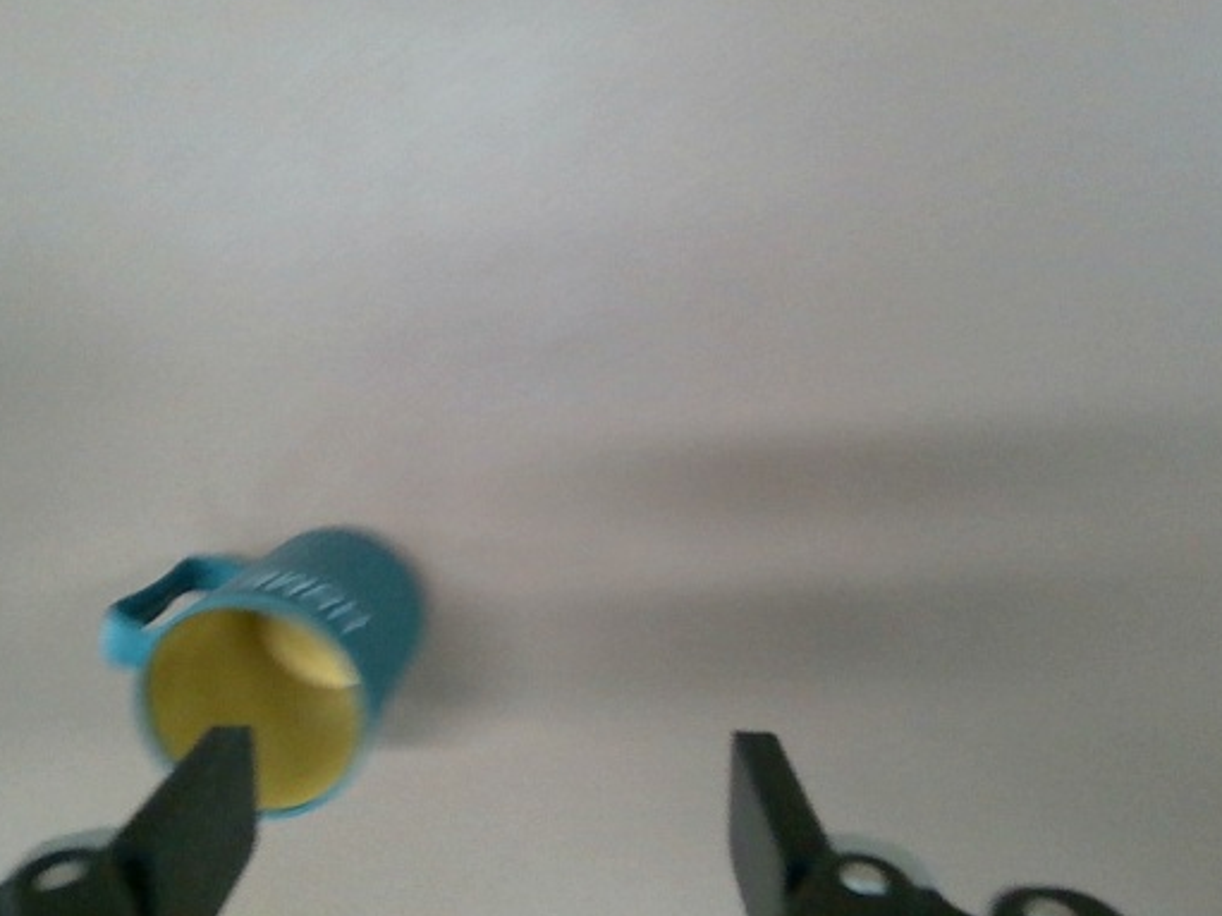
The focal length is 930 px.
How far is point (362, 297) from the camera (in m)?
0.381
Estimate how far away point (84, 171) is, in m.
0.383
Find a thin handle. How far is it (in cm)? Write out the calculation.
Pixel: (199, 570)
Edges: (104, 656), (209, 556)
Apparent size = √((209 − 104)² + (656 − 556)²) = 145 px
Actual size ≈ 6.1 cm
Distance from the camera = focal length × actual size / apparent size = 930 × 6.1 / 145 = 39.1 cm
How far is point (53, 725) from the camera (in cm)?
42.9
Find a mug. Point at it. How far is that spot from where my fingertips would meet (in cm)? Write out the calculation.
Where the fingertips would meet: pixel (502, 761), depth ≈ 16.4 cm
Mug: pixel (235, 658), depth ≈ 36.8 cm
Ahead = object depth − fingertip depth = 36.8 − 16.4 = 20.4 cm
Right of the fingertips ≈ -12.0 cm
Down from the fingertips ≈ 3.4 cm
Total distance = √(ahead² + right² + down²) = √(20.4² + (-12.0)² + 3.4²) = 23.9 cm
